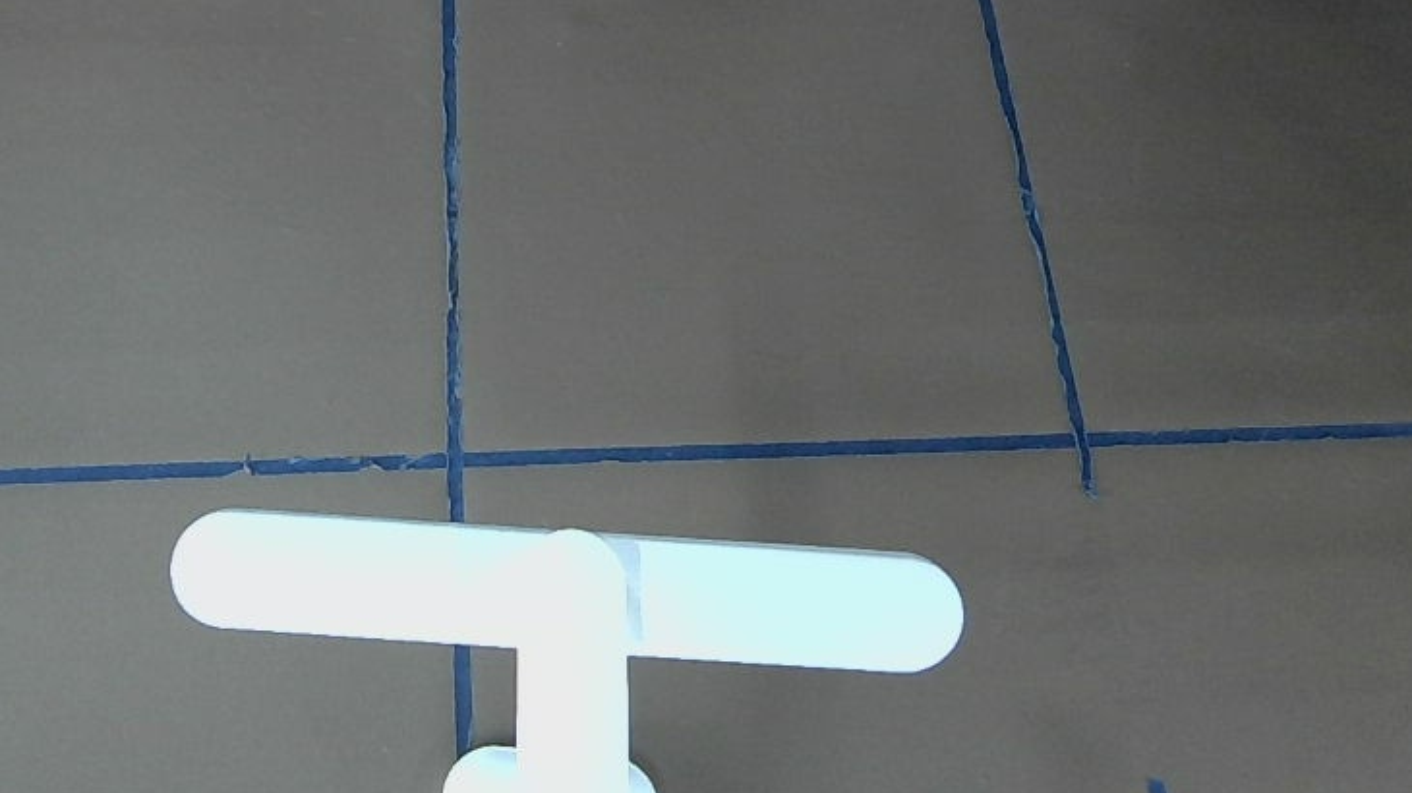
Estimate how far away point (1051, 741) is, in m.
0.781
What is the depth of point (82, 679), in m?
0.776
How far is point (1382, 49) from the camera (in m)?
1.005
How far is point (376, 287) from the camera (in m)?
0.883
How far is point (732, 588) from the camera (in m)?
0.465
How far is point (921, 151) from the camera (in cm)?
94.4
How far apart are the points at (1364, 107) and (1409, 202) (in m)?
0.078
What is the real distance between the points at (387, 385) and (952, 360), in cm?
37.0
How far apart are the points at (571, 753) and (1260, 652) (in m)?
0.571
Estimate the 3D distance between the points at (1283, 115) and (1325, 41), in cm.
9.1
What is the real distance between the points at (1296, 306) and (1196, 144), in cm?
13.4
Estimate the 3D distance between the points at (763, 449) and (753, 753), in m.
0.184
